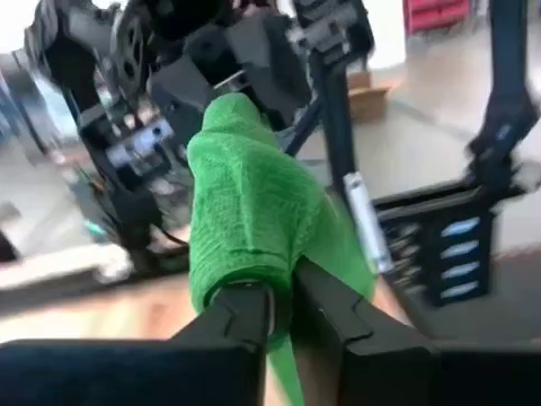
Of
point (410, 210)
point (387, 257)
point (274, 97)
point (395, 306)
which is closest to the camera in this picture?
point (274, 97)

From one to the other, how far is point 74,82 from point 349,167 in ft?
1.355

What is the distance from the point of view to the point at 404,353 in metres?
0.045

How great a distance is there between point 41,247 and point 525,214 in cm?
318.9

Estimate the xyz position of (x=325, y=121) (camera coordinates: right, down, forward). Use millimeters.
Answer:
(78, -118, 537)

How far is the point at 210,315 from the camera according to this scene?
6.6cm

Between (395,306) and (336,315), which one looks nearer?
(336,315)

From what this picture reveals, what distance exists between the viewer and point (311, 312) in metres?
0.079

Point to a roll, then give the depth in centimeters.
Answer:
(248,209), 9.8 centimeters

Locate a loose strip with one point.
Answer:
[282, 370]

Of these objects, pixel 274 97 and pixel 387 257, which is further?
pixel 387 257

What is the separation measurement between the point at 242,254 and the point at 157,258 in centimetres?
57.4

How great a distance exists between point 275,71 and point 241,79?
0.93 inches

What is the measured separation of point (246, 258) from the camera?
3.38 inches

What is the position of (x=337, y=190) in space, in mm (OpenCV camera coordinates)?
(104, -20, 583)

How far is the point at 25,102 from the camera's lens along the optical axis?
397.0cm

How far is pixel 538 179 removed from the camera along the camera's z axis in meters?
0.617

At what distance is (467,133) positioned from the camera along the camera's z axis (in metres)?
3.041

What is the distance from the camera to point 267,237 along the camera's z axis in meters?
0.093
